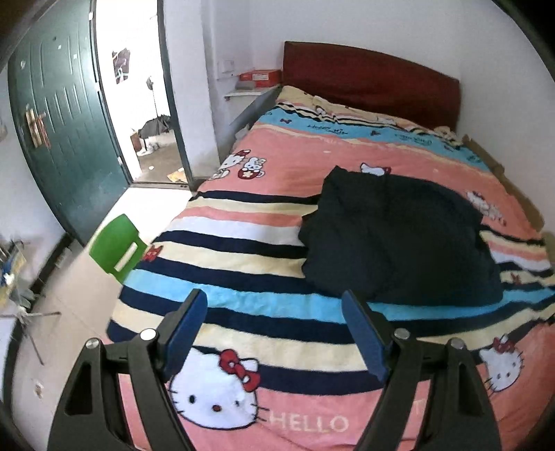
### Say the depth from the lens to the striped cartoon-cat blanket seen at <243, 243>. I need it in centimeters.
Roughly 44 cm.

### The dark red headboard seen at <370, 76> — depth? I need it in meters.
Approximately 1.09 m.

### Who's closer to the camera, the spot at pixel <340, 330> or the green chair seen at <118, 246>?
The spot at pixel <340, 330> is closer to the camera.

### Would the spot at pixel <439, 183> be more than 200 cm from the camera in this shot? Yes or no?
no

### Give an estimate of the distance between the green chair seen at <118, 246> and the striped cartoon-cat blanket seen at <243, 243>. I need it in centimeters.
Best guess: 59 cm.

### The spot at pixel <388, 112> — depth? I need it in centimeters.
Roughly 122 cm from the viewpoint.

